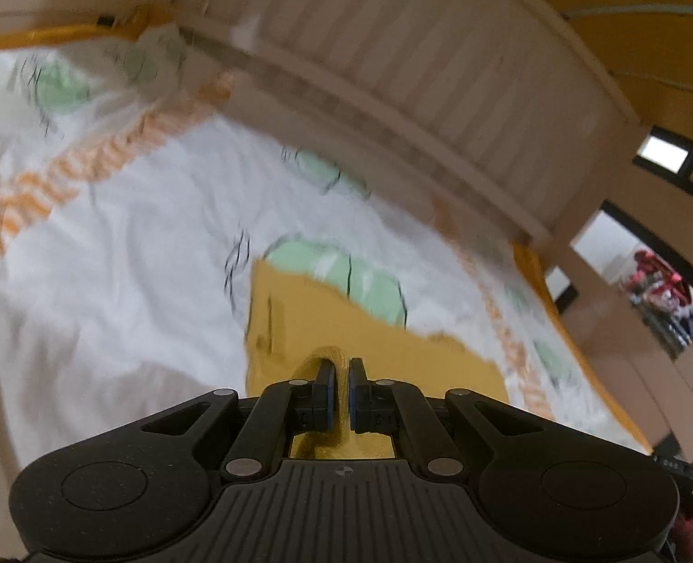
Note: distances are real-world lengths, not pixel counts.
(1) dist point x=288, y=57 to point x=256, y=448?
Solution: ~117.1 centimetres
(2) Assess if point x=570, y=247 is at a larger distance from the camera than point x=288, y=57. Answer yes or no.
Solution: yes
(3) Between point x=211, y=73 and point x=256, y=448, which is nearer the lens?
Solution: point x=256, y=448
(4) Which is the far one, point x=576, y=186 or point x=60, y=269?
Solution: point x=576, y=186
